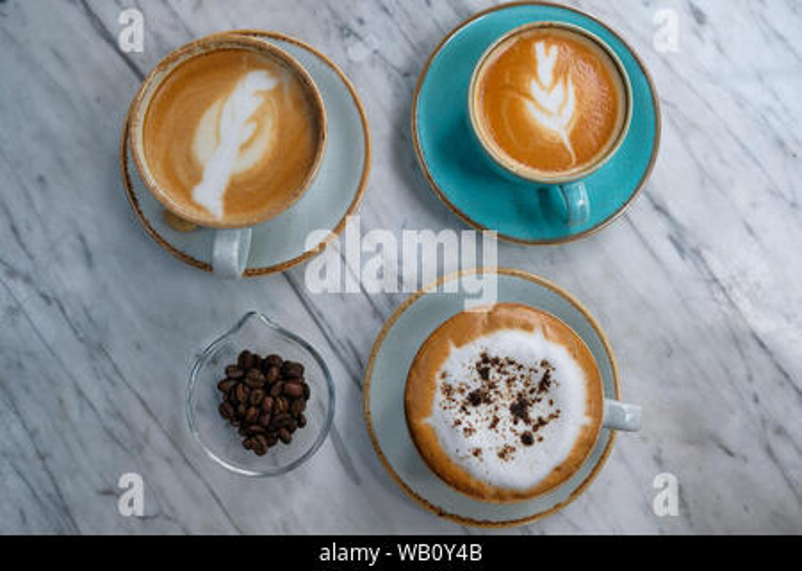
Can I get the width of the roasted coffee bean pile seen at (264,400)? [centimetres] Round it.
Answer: 5 cm
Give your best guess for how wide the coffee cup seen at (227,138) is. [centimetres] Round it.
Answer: 11 cm
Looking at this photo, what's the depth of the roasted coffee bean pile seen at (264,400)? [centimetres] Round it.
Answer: 66 cm
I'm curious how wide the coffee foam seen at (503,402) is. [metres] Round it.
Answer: 0.11 m
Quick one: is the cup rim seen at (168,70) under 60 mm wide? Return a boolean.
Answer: false
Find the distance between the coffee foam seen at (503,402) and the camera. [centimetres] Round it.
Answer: 62 cm
